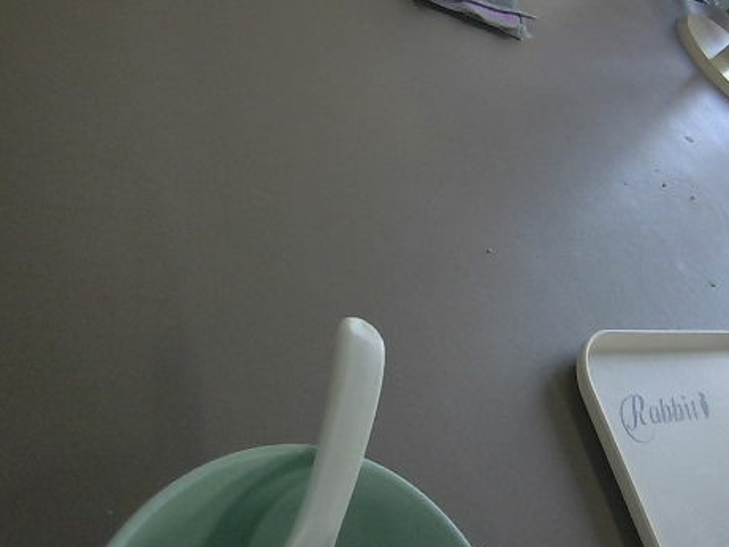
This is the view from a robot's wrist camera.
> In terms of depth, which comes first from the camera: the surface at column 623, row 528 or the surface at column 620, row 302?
The surface at column 623, row 528
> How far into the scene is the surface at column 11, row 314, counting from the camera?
10.6 inches
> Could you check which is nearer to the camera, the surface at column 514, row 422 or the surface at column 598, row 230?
The surface at column 514, row 422
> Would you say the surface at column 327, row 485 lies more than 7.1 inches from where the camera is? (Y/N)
Y
